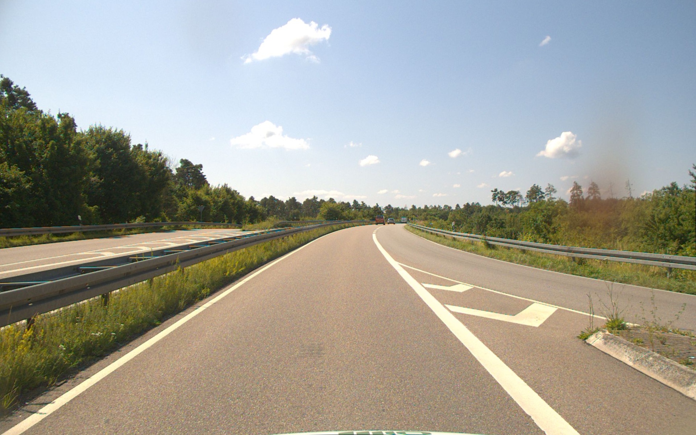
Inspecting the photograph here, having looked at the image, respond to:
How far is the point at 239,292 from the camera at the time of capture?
11479mm

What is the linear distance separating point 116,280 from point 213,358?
8.39ft

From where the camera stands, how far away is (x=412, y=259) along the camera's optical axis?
21268mm

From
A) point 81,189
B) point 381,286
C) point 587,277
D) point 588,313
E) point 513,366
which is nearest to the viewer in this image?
point 513,366

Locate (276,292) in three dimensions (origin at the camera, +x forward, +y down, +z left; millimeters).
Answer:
(11519, 1472, 1520)

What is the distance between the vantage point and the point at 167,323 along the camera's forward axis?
819 cm

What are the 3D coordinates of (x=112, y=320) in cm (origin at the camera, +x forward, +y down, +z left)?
(733, 127, 302)

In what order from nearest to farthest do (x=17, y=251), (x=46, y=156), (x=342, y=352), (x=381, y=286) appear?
(x=342, y=352) → (x=381, y=286) → (x=17, y=251) → (x=46, y=156)

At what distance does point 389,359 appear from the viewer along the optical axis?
6.23 metres

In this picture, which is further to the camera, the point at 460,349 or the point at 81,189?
the point at 81,189

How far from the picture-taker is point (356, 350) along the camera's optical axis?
6683 mm

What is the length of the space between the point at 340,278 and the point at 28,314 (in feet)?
30.2

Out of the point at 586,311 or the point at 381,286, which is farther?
the point at 381,286

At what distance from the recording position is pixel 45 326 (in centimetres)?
635

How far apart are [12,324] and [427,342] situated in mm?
4386

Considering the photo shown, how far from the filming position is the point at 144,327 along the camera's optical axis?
766 centimetres

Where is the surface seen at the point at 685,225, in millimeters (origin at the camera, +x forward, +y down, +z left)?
(37576, 723, -21278)

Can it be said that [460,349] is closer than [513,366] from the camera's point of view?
No

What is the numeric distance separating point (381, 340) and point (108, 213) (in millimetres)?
48948

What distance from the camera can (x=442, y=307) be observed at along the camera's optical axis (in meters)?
9.84

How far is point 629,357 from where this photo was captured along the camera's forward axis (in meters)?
6.37

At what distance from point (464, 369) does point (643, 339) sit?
2.36 meters

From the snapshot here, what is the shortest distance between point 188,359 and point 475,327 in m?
3.89
